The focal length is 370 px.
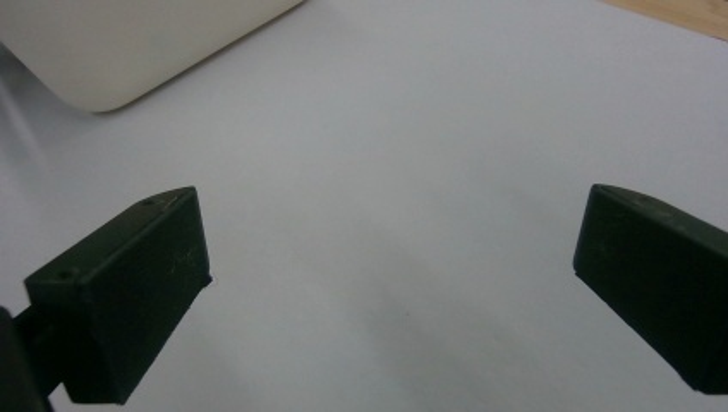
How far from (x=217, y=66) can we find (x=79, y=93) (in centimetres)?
9.9

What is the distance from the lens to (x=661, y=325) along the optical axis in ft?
0.232

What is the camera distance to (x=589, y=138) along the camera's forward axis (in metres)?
0.230

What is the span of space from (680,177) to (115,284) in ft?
0.871

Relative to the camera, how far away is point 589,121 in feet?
0.782

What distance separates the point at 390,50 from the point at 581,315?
231mm

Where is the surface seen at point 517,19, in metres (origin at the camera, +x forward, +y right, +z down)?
(0.309, 0.129, -0.155)

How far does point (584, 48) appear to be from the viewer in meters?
0.279

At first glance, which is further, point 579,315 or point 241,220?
point 241,220

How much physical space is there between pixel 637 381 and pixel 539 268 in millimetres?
59

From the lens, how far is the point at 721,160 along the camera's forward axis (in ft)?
0.695

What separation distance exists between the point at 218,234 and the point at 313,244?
5.7 cm

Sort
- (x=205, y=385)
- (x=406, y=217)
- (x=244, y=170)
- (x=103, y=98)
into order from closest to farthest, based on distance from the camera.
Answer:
(x=205, y=385)
(x=406, y=217)
(x=244, y=170)
(x=103, y=98)

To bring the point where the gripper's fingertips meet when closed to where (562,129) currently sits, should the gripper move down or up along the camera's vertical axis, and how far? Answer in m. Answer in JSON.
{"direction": "up", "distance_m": 0.055}

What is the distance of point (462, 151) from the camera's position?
9.18 inches

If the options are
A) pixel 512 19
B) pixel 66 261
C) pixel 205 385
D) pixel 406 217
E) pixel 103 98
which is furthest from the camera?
pixel 512 19

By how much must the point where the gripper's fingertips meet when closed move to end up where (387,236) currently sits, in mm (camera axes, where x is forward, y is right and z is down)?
(91, 4, 10)

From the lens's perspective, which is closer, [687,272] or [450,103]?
[687,272]

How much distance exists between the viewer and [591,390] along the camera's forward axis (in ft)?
0.505

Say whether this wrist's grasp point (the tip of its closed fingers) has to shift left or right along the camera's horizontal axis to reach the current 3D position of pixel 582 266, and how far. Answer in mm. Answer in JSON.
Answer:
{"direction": "right", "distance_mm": 43}

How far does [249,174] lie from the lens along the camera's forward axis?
9.37 inches

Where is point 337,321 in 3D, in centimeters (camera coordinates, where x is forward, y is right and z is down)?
(17.9, -1.2, 5.6)

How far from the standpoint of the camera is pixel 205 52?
0.301m

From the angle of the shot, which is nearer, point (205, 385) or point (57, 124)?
point (205, 385)

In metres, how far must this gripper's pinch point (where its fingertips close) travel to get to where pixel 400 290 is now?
0.082

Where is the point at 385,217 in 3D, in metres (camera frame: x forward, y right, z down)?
(0.211, 0.012, 0.007)

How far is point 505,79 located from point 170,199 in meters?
0.252
